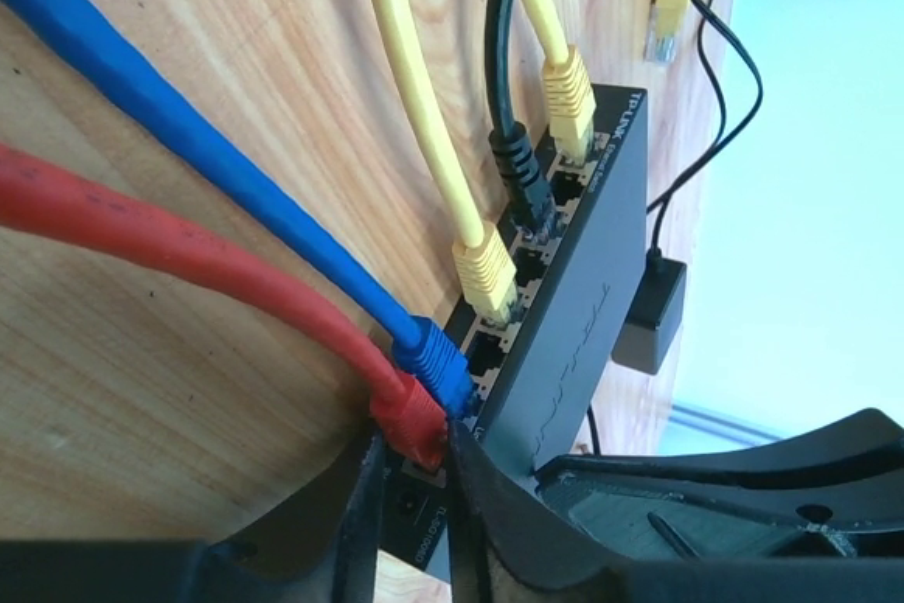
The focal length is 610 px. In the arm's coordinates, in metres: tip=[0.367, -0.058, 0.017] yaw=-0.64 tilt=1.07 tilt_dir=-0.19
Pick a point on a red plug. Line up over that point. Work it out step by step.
Red plug: at (412, 420)
Where the gripper would land: (412, 442)
Offset right in the image ≈ -0.009 m
Offset up in the image ≈ 0.013 m
Image right, in the arm's axes = (cos(yaw), sin(yaw)) = (cos(-0.64), sin(-0.64)) = (0.802, -0.597)
Image up, in the arm's axes = (-sin(yaw), cos(yaw)) = (0.597, 0.802)
Move = offset right × image right + offset up × image up = -0.009 × (0.802, -0.597) + 0.013 × (0.597, 0.802) = (0.001, 0.016) m
Target = tip + move = (0.367, -0.058) + (0.001, 0.016) = (0.368, -0.042) m
Distance to move = √(0.001² + 0.016²) = 0.016 m
Lined up before the move (within 0.02 m)? 0.016 < 0.02, so yes
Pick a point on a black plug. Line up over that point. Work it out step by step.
Black plug: at (653, 319)
Where the gripper would land: (412, 442)
Offset right in the image ≈ 0.224 m
Offset up in the image ≈ -0.045 m, ignoring height (the point only appears above the landing spot because of the viewpoint)
Image right, in the arm's axes = (cos(yaw), sin(yaw)) = (cos(-0.64), sin(-0.64)) = (0.802, -0.597)
Image up, in the arm's axes = (-sin(yaw), cos(yaw)) = (0.597, 0.802)
Move = offset right × image right + offset up × image up = 0.224 × (0.802, -0.597) + (-0.045) × (0.597, 0.802) = (0.153, -0.170) m
Target = tip + move = (0.367, -0.058) + (0.153, -0.170) = (0.520, -0.228) m
Distance to move = √(0.153² + (-0.170)²) = 0.229 m
Lined up before the move (within 0.02 m)? 0.229 ≥ 0.02, so no
